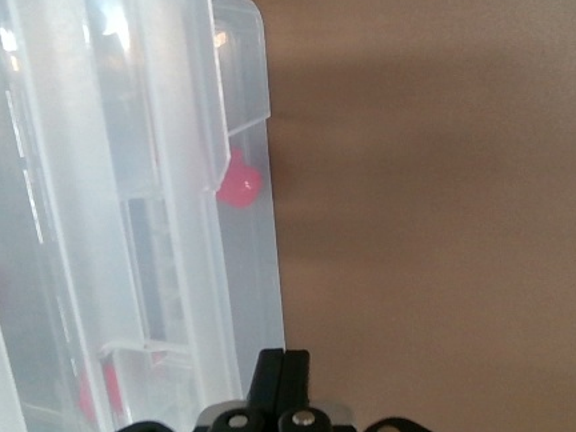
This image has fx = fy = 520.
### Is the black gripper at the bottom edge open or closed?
Closed

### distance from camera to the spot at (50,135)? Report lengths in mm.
Depth: 209 mm.

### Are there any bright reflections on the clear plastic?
Yes, several shiny highlights

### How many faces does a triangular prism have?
Five

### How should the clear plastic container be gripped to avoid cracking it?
Gently, without squeezing too hard

